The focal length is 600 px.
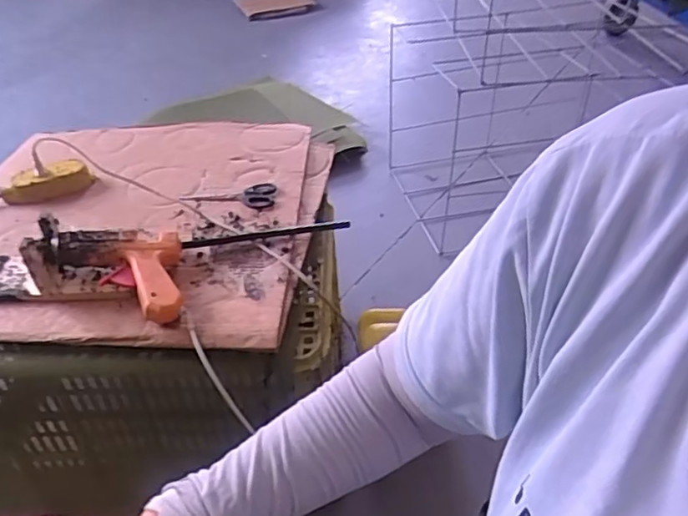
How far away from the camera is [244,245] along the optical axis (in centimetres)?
85.0

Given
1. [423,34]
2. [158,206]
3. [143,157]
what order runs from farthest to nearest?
[423,34], [143,157], [158,206]

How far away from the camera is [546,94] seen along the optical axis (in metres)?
1.611

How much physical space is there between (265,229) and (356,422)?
491 millimetres

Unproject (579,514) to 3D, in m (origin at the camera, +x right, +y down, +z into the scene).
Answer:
(0.106, 0.116, 0.272)

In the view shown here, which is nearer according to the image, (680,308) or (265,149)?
(680,308)

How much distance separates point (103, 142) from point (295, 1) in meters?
1.848

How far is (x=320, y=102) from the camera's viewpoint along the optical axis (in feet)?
6.343

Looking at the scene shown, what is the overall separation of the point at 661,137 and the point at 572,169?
4.1cm

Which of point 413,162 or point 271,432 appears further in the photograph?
point 413,162

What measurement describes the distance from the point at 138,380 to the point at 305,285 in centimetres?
24.2

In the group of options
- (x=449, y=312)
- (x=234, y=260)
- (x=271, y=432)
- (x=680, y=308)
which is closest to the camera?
(x=680, y=308)

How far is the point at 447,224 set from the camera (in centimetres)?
140.0

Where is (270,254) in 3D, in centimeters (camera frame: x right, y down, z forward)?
(-10.3, -0.5, 84.1)

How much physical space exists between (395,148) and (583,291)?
4.490 ft

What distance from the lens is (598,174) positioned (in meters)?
0.260

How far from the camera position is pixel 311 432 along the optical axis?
429mm

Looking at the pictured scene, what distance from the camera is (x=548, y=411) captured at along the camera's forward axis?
11.63 inches

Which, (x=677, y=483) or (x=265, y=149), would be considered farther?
(x=265, y=149)

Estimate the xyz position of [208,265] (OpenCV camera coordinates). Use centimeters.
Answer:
(-18.6, 1.1, 82.8)

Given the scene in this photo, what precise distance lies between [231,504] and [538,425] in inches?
8.21

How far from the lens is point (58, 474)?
86.6cm

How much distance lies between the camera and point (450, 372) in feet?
1.223
